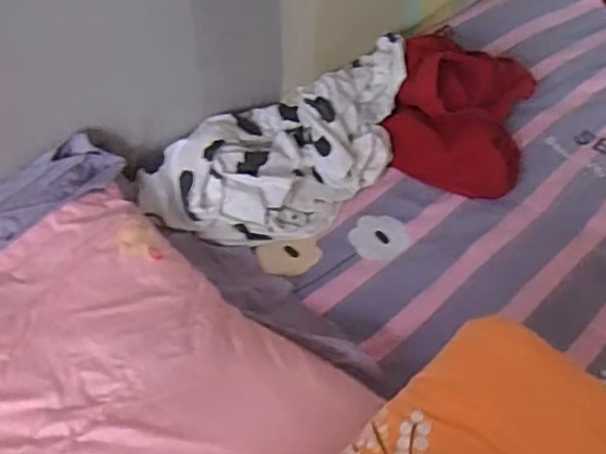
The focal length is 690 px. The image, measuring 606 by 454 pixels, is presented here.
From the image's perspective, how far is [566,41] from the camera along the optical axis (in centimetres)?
131.9

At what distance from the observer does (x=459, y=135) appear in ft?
3.450

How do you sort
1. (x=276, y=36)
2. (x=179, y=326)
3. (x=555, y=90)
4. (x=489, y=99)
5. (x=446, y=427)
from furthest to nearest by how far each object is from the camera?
(x=555, y=90) → (x=489, y=99) → (x=276, y=36) → (x=179, y=326) → (x=446, y=427)

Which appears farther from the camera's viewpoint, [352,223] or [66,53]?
[352,223]

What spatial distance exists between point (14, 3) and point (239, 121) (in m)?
0.351

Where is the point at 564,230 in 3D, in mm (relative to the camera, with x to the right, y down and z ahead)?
(389, 5, 1022)

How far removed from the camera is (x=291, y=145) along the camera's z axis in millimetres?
1003

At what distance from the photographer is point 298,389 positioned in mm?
732

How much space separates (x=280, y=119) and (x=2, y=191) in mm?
410

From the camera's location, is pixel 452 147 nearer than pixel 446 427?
No

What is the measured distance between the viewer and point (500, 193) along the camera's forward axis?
104.3cm

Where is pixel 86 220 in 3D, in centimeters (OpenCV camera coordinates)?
(-25.6, -0.8, 81.2)

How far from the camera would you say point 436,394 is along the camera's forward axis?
55.5 cm

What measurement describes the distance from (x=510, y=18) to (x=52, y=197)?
0.922 meters

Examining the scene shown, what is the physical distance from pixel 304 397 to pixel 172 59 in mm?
462

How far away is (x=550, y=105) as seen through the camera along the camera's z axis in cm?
121.1

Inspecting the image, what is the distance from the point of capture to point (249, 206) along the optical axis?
95.2 centimetres

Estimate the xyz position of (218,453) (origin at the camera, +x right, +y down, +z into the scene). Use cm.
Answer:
(-8.4, 22.5, 68.6)

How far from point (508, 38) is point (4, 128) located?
900 millimetres

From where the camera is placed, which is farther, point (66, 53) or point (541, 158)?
point (541, 158)

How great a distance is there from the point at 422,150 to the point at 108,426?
1.997 feet

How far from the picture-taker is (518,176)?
1.095 m

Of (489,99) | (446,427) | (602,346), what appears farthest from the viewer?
(489,99)
